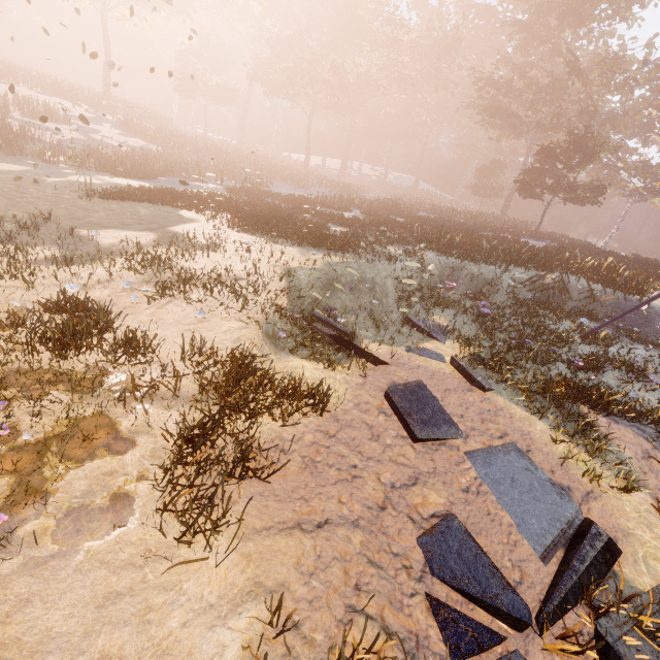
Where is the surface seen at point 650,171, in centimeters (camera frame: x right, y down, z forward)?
(3660, -1809, 3772)

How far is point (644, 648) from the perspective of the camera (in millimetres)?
3084

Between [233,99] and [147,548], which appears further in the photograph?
[233,99]

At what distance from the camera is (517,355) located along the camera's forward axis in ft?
29.0

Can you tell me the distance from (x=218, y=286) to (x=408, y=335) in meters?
5.15

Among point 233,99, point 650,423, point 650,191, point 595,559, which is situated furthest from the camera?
point 233,99

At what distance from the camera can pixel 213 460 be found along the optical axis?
163 inches

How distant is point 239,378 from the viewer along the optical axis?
577cm

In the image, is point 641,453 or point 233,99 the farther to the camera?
point 233,99

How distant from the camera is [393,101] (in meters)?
61.6

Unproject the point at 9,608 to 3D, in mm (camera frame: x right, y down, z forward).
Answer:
(-2509, 2186, 2586)

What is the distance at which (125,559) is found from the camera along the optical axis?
9.97ft

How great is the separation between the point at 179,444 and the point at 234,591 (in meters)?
1.83

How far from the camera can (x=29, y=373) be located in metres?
4.95

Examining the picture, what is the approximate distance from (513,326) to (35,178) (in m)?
20.2

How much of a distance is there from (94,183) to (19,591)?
19.9m

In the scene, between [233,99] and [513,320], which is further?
[233,99]

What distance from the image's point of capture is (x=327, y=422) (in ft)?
18.2

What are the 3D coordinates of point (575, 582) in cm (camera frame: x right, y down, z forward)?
(276, 283, 371)

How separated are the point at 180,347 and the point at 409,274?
9.58 m

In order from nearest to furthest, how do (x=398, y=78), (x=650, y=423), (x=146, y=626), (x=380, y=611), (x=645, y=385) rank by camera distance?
1. (x=146, y=626)
2. (x=380, y=611)
3. (x=650, y=423)
4. (x=645, y=385)
5. (x=398, y=78)

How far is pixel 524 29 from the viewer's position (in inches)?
1420

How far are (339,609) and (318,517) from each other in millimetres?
955
